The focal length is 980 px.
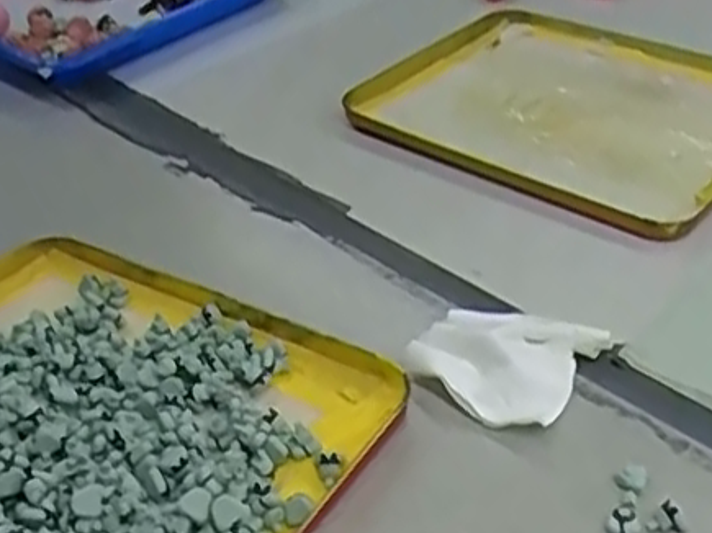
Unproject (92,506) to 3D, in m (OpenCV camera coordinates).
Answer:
(-0.101, 0.092, 0.383)

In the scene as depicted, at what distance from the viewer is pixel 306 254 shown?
1.776 feet

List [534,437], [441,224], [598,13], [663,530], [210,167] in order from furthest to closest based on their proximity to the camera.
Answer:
1. [598,13]
2. [210,167]
3. [441,224]
4. [534,437]
5. [663,530]

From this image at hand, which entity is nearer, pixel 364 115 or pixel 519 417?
pixel 519 417

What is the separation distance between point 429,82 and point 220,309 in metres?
0.270

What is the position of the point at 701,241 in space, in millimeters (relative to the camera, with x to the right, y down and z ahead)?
(182, -13, 510)

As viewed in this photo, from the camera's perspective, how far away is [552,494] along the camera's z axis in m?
0.387

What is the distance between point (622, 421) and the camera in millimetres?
414

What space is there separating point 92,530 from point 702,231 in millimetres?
338

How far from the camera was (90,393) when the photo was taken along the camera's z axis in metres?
0.447

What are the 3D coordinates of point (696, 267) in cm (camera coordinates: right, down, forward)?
(17.6, 0.0, 49.9)

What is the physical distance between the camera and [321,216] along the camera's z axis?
55.9 cm

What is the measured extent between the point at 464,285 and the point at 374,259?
0.057 metres

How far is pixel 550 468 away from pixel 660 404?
0.061 m

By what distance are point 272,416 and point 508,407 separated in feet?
0.333

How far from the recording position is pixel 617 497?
1.249 ft

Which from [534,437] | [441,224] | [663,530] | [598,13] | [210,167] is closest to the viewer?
[663,530]

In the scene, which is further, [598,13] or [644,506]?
[598,13]

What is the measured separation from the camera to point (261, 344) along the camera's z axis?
457 mm

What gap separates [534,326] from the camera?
1.515 ft

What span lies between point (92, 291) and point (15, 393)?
0.276 ft

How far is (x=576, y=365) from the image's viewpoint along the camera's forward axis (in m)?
0.443

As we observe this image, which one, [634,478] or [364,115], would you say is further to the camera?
[364,115]
